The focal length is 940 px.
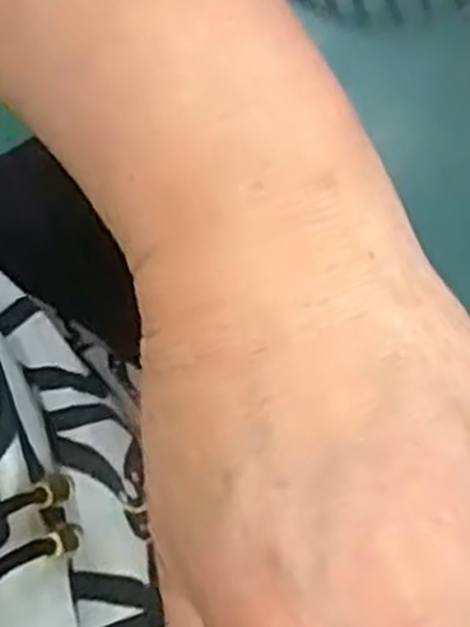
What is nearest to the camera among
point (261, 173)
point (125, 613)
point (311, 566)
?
point (311, 566)

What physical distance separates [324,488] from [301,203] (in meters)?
0.06

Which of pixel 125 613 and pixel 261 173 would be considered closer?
pixel 261 173

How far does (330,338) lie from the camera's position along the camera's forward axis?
18.3 cm

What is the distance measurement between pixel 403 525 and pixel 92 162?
0.10 meters

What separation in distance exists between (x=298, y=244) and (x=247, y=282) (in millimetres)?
13

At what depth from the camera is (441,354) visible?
18.6cm

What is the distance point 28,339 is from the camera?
0.34 meters

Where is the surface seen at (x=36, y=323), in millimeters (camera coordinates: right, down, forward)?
(-72, 3, 351)

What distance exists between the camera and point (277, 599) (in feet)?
0.56

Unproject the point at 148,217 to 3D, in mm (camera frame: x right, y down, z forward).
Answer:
(-18, -20, 193)

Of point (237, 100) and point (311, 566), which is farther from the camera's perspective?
point (237, 100)

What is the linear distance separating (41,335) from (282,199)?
0.599ft

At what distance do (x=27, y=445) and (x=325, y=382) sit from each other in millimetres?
128

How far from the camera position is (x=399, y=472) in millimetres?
172

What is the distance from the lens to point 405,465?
0.17 meters

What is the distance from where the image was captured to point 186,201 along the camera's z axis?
189 millimetres

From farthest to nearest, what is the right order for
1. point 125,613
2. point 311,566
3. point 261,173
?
point 125,613
point 261,173
point 311,566

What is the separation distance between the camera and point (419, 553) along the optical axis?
0.17m

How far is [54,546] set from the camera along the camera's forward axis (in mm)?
270

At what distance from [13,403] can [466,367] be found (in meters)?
0.14

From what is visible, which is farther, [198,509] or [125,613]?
[125,613]

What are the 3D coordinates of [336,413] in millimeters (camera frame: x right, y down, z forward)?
(19, 18, 177)
